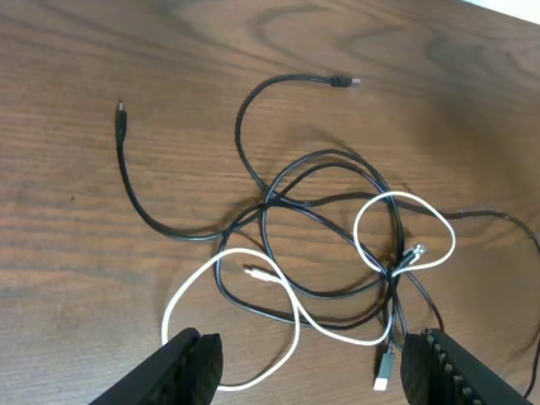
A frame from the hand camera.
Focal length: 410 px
Which is nearest the camera out of point (244, 48) and point (62, 43)?
[1] point (244, 48) [2] point (62, 43)
Answer: [2]
At what distance from the camera does point (355, 103) appear?
[1] 463 mm [2] 2109 mm [3] 988 mm
Answer: [1]
please estimate depth for point (65, 371)
[1] 691 mm [2] 322 mm
Answer: [2]
